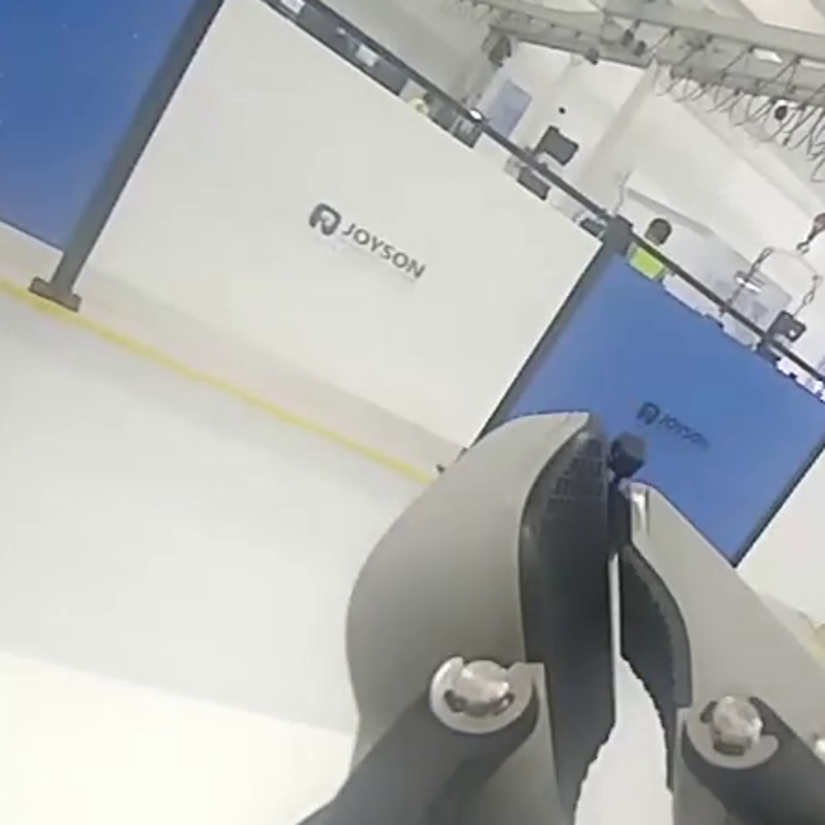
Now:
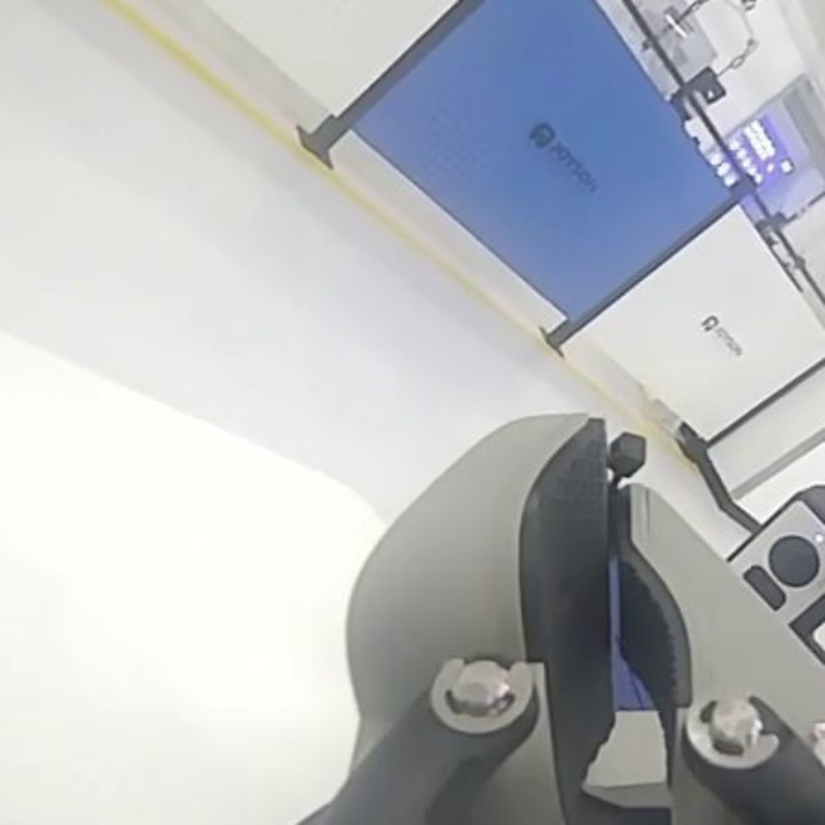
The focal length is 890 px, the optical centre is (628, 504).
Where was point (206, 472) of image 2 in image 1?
hidden
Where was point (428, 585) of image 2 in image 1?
moved
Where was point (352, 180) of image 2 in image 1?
hidden
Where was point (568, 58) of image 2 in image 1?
[655, 342]
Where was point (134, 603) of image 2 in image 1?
out of view
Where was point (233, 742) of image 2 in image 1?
out of view
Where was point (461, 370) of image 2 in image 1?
hidden
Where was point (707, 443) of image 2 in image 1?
out of view
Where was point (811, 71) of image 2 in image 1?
out of view
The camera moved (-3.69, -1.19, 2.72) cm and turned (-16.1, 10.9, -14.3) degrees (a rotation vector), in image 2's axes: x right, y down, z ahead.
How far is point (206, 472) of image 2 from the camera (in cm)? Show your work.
Match in image 1: hidden, so can't triangulate
Estimated depth ≈ 57.0 cm
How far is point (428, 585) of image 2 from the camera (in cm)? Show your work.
Match in image 1: it moved, so can't triangulate
Estimated depth ≈ 10.7 cm
